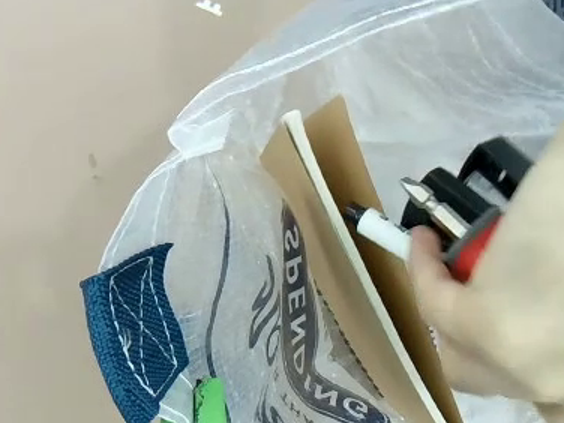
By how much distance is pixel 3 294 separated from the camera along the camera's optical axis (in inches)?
13.25

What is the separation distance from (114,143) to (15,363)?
170 mm

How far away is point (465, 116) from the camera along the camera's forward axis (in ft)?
1.27

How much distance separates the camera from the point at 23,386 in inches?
13.04

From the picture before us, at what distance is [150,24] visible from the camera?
15.16 inches

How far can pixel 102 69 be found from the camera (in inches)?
14.67

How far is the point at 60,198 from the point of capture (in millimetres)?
354

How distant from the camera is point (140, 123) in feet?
1.23

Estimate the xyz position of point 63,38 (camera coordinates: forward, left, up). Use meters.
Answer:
(0.369, 0.158, 0.132)

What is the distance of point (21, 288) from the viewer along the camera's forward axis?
34.0 cm

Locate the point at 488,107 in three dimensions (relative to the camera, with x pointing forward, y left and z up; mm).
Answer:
(390, -157, 81)

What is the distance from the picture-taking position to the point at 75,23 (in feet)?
1.22

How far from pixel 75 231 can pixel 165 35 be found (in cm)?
16.0

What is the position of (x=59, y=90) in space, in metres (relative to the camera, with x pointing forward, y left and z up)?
(0.363, 0.157, 0.090)

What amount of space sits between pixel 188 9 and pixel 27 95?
136 mm
